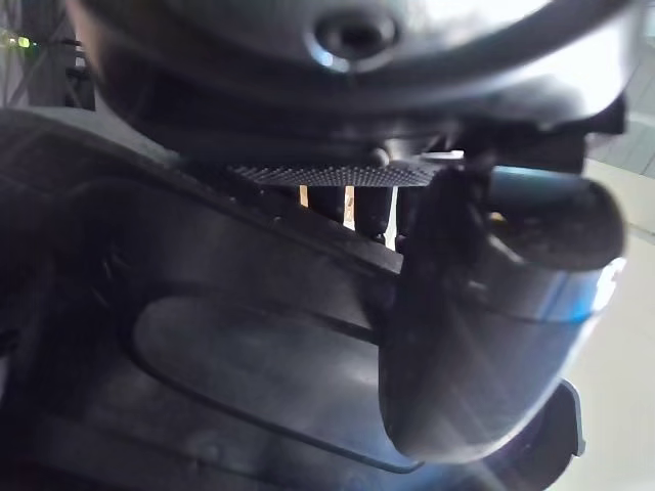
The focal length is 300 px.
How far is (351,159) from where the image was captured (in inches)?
2.42

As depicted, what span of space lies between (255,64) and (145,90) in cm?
1.9

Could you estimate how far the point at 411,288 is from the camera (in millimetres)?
65

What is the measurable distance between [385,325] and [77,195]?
9.8 cm

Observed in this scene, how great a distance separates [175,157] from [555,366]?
0.336ft

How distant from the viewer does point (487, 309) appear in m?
0.047

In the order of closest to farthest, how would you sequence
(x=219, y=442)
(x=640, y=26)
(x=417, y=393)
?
1. (x=640, y=26)
2. (x=417, y=393)
3. (x=219, y=442)

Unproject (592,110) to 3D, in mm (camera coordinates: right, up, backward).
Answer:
(40, 25, -50)

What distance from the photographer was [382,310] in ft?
0.287

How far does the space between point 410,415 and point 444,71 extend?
7.4cm

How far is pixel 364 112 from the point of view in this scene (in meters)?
0.051

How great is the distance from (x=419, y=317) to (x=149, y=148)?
0.089m

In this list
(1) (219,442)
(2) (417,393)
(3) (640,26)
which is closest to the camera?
(3) (640,26)

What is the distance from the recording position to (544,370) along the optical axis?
0.170ft

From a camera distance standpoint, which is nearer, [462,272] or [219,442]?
[462,272]

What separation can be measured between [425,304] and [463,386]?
1.8 cm

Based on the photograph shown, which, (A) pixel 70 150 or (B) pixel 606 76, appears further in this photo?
(A) pixel 70 150

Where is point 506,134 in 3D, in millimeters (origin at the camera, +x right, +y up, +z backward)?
(29, 22, -54)

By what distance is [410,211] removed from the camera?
10.1 centimetres

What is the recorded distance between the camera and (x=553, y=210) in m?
0.049

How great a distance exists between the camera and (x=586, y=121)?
5.1 centimetres

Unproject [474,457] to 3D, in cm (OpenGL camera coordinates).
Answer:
(3.2, -4.7, -7.5)

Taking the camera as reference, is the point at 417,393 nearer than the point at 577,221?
No
